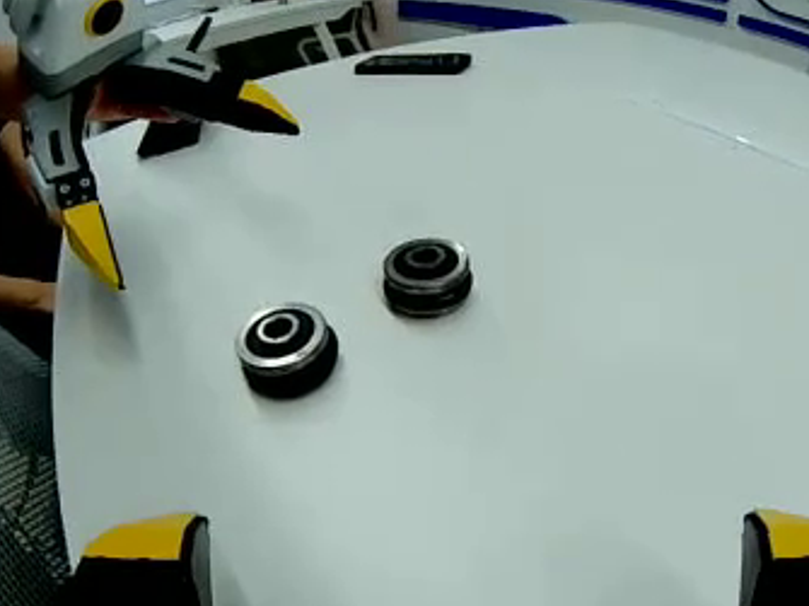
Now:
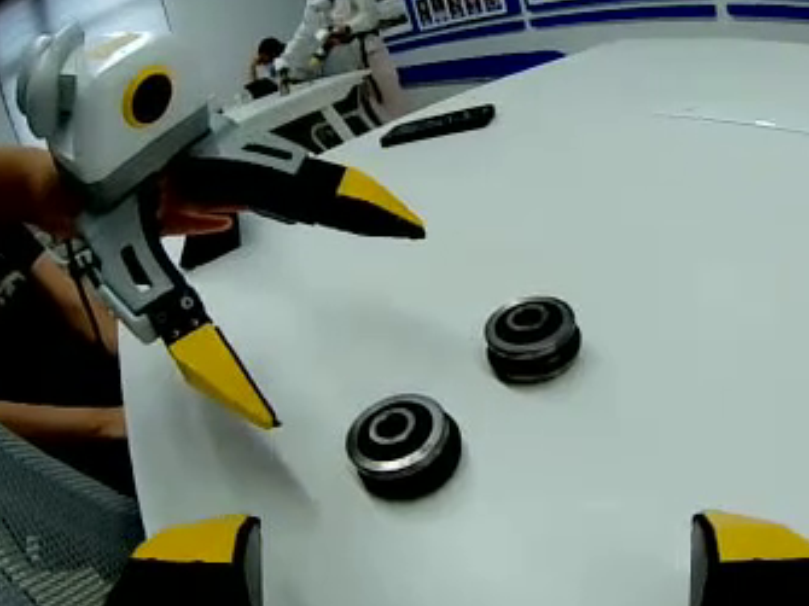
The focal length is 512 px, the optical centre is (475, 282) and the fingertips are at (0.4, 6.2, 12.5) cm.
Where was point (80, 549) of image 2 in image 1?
out of view
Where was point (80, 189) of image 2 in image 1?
[39, 78]
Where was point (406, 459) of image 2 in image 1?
[283, 360]
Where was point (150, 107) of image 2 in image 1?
[105, 23]
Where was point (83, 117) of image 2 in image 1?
[52, 22]
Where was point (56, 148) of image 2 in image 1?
[24, 44]
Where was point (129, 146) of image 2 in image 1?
[82, 50]
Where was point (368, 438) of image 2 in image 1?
[255, 335]
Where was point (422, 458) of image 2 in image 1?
[297, 361]
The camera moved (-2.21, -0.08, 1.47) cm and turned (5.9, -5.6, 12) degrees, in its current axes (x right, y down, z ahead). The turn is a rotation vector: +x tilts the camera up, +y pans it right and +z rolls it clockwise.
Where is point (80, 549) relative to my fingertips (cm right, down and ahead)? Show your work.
Match in image 1: out of view, so can't triangulate
Depth: about 15.9 cm
Right of the camera: about -18.2 cm
Down from the camera: about 12.4 cm
From the fingertips = (right, down, depth) - fingertips = (-18.2, 12.4, 15.9) - (0.4, 6.2, 12.5) = (-18.6, 6.2, 3.4) cm
Would the fingertips close on that exact spot? no
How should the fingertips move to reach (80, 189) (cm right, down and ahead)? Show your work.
Match in image 1: (39, 78)
Lens distortion: too large to triangulate
Depth: about 17.5 cm
Right of the camera: about -17.5 cm
Down from the camera: about -4.1 cm
From the fingertips = (right, down, depth) - fingertips = (-17.5, -4.1, 17.5) - (0.4, 6.2, 12.5) = (-17.9, -10.3, 5.0) cm
Would the fingertips close on that exact spot? no
